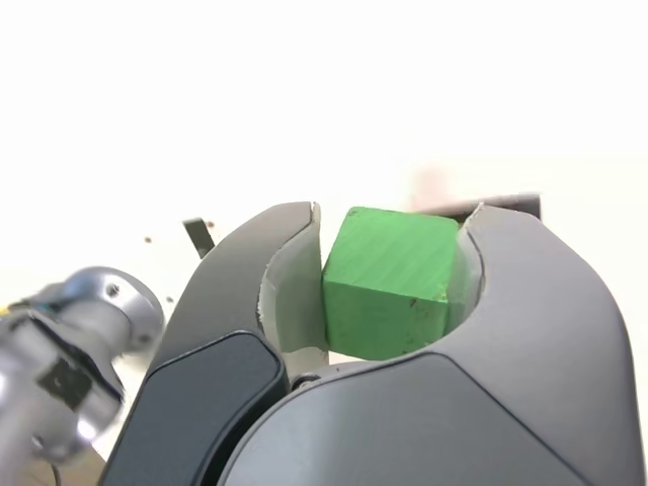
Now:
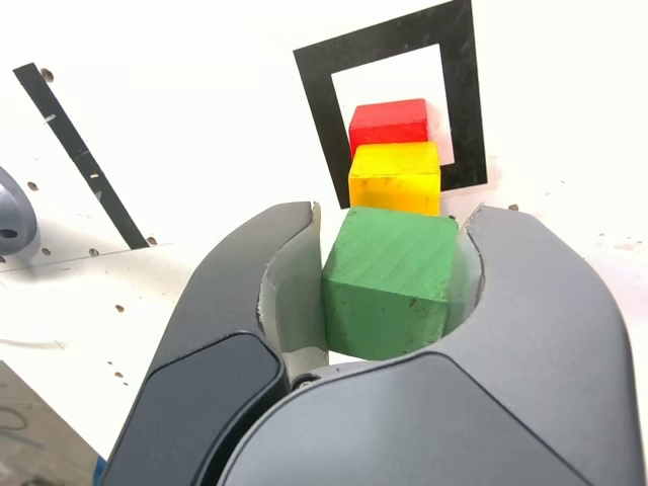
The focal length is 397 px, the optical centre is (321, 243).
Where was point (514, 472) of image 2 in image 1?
on the gripper
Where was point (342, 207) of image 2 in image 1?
hidden
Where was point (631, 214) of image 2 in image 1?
[640, 326]
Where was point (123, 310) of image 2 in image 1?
hidden
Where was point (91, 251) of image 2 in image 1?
hidden
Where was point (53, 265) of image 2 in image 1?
hidden
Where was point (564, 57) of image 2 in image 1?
[595, 233]
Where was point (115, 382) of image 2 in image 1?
hidden
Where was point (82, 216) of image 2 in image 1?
hidden
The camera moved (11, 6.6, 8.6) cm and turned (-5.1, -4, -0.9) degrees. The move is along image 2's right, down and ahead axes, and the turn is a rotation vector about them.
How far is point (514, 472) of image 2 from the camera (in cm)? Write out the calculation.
Same point in image 1: it moves with the camera, so can't triangulate
Depth by eye ≈ 4.7 cm
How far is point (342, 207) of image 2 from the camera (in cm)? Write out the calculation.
Same point in image 1: hidden, so can't triangulate
Depth by eye ≈ 27.9 cm
